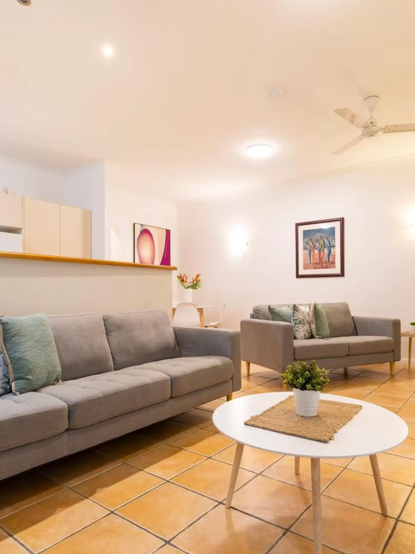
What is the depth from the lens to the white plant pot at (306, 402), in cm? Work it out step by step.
Edges: (306, 390), (306, 416)
Real span across the line of sight ≈ 11.9 cm
Span in the image = 416 − 390 = 26 px
Focal length ≈ 380 px
Depth = focal length × real span / span in the image = 380 × 11.9 / 26 = 173.9 cm
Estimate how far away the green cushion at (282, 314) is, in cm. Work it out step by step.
Edges: (268, 310), (293, 310)
Real span across the line of sight ≈ 27.8 cm
Span in the image = 293 − 268 = 25 px
Depth = focal length × real span / span in the image = 380 × 27.8 / 25 = 422.6 cm
